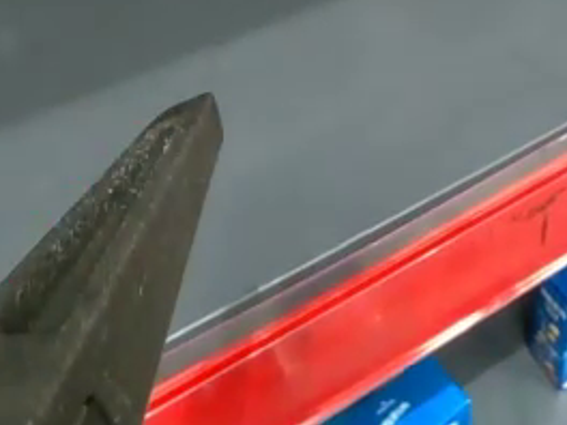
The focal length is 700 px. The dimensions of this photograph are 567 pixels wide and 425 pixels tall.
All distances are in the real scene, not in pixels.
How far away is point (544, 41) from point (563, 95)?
32 mm

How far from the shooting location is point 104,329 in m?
0.092

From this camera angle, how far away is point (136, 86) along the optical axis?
28.3 centimetres

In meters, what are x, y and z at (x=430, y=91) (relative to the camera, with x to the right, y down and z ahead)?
(0.053, -0.044, 0.254)

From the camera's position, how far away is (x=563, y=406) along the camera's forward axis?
56.9 cm

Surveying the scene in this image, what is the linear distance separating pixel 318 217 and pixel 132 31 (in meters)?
0.131

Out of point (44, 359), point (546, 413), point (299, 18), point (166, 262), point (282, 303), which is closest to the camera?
point (44, 359)

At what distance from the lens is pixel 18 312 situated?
9.1 cm

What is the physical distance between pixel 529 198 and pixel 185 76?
13.9cm

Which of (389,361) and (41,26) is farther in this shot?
(41,26)

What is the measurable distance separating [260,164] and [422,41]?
0.083 meters

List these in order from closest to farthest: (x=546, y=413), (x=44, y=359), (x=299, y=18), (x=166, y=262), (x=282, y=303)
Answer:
(x=44, y=359)
(x=166, y=262)
(x=282, y=303)
(x=299, y=18)
(x=546, y=413)

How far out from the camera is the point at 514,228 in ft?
0.733

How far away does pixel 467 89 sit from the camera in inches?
9.93

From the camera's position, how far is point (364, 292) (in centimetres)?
21.4

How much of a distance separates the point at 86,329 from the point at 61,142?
7.63 inches

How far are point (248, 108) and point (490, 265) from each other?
0.342 feet

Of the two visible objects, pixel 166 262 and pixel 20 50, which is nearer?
pixel 166 262

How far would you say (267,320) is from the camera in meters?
0.211

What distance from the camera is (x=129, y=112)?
27.4cm

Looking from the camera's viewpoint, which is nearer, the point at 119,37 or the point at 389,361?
the point at 389,361

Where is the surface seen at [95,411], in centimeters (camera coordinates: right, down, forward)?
(-2.1, 2.3, 9.0)

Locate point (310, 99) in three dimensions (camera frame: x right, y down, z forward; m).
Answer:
(0.010, -0.041, 0.261)
